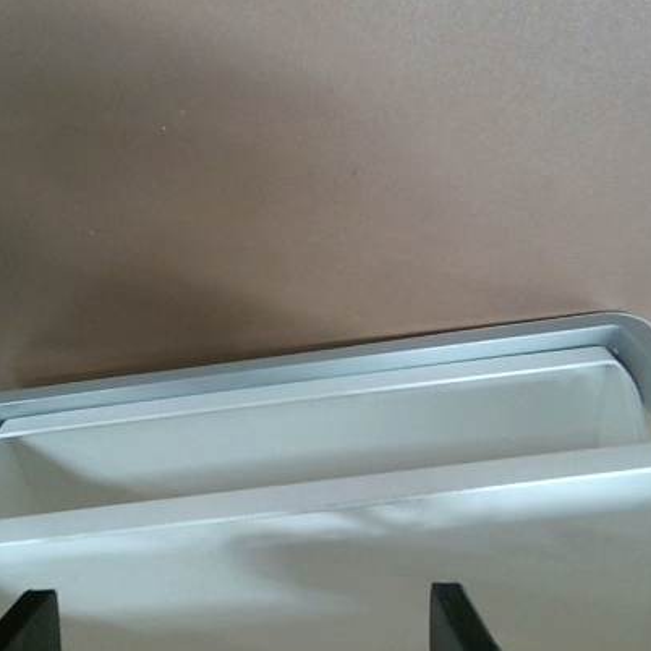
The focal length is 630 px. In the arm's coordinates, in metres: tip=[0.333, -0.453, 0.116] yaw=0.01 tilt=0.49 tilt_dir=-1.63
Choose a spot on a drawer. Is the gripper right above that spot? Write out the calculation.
Drawer: at (314, 544)
Going straight down, the gripper lands at: (254, 525)
Gap right in the image ≈ 0.018 m
Gap up in the image ≈ -0.007 m
Image right, in the arm's axes = (cos(yaw), sin(yaw)) = (cos(0.01), sin(0.01)) = (1.000, 0.010)
Image up, in the arm's axes = (-sin(yaw), cos(yaw)) = (-0.010, 1.000)
Move = gap right × image right + gap up × image up = 0.018 × (1.000, 0.010) + (-0.007) × (-0.010, 1.000) = (0.018, -0.007) m
Goal = tip + move = (0.333, -0.453) + (0.018, -0.007) = (0.351, -0.460) m
Distance to move = √(0.018² + (-0.007)²) = 0.019 m
Lined up (within 0.02 m)? 0.019 < 0.02, so yes
